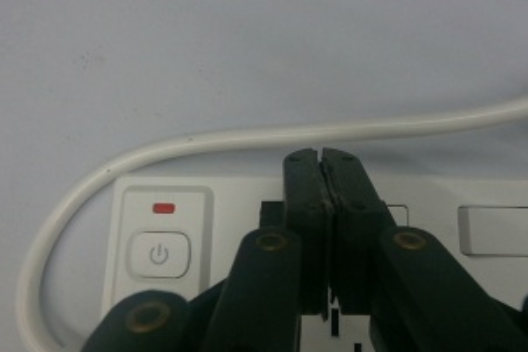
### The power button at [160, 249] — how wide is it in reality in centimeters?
1.8cm

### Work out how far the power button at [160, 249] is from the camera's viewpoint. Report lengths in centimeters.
10.9cm

